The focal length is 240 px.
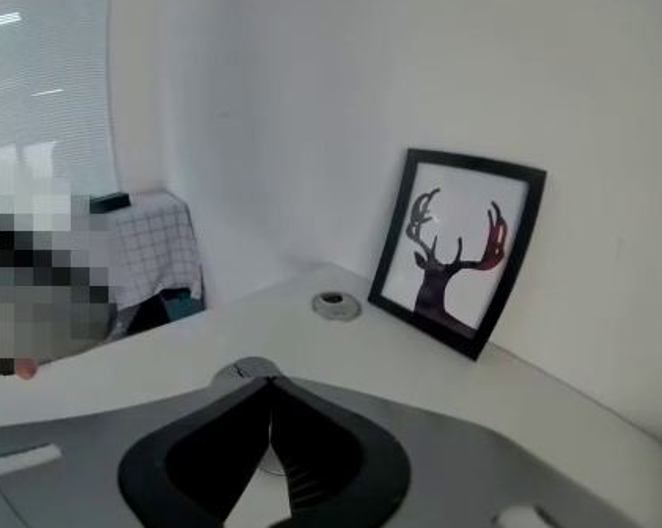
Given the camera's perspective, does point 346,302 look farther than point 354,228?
No

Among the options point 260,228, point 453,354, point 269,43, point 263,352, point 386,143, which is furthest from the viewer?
point 260,228

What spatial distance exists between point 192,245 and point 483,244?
122.4 centimetres

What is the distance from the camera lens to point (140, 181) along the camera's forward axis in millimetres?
1211

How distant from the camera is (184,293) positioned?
47.06 inches

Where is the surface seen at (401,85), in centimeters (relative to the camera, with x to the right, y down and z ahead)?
(10.2, -22.6, 26.8)

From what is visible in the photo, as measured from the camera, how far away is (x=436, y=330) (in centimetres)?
28.6

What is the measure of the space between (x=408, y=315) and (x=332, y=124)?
1.005 feet

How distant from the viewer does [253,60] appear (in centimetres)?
41.6

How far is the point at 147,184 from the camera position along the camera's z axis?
1245mm

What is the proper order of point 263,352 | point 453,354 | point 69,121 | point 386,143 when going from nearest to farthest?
point 263,352 → point 453,354 → point 386,143 → point 69,121

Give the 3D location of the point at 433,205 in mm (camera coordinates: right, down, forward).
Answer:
(122, -68, 278)

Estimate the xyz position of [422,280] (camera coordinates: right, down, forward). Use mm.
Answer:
(112, 20, 295)

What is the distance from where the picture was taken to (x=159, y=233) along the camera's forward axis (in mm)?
975

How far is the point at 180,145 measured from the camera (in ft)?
2.91

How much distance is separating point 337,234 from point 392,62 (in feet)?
0.90

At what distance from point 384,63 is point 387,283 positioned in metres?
0.30

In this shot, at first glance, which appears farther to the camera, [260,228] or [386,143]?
[260,228]

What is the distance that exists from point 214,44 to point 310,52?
0.44m

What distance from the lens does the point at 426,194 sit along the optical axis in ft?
0.92

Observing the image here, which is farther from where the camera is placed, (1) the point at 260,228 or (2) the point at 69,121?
(2) the point at 69,121

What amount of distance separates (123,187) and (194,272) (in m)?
0.85

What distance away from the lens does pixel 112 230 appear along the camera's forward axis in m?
0.78
